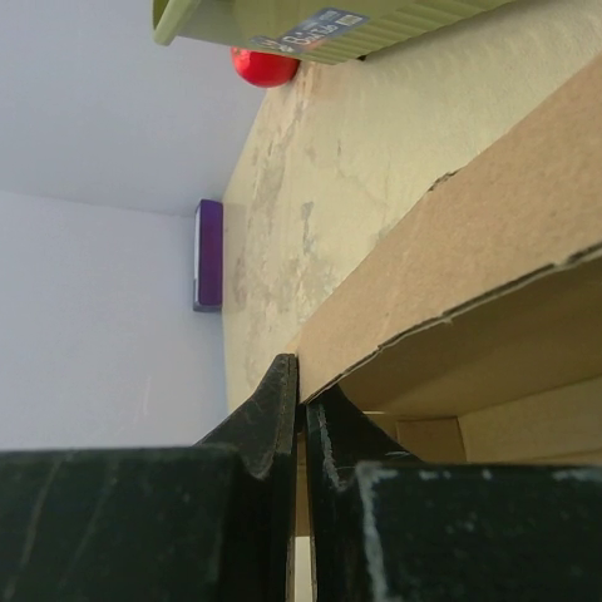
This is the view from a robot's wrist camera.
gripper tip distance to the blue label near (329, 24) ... 23.6cm
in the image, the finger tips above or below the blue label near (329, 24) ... below
